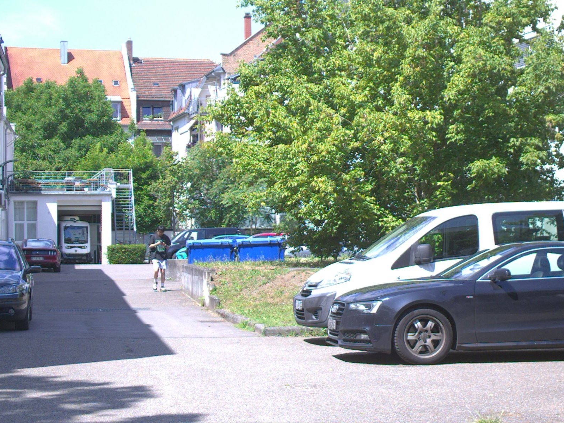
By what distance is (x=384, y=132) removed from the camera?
23.6 m

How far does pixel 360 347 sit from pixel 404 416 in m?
3.91

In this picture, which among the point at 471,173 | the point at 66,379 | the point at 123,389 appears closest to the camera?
the point at 123,389

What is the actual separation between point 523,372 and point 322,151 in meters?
11.6

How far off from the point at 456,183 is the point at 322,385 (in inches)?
527

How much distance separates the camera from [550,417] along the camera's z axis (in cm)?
933

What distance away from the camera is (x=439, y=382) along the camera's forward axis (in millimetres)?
12092

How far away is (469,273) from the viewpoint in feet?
48.6

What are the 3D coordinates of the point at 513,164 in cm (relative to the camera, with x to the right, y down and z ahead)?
(449, -90, 2354)

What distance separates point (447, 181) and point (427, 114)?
2.40 meters

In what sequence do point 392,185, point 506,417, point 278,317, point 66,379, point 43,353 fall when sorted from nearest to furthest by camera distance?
point 506,417 → point 66,379 → point 43,353 → point 278,317 → point 392,185

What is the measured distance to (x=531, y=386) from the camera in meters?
11.6

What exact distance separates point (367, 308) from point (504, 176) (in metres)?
10.2

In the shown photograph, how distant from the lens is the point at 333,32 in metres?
26.4

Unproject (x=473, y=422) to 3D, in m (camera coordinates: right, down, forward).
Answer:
(1.46, 1.60, 9.24)

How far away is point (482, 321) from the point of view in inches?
526

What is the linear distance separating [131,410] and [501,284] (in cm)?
511

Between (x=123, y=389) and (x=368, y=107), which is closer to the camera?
(x=123, y=389)

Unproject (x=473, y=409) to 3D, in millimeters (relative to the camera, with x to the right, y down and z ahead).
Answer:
(1562, 1611, 9908)

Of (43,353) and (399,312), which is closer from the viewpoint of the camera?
(399,312)

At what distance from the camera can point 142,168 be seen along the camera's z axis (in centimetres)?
7800

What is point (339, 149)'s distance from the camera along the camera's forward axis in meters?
23.1
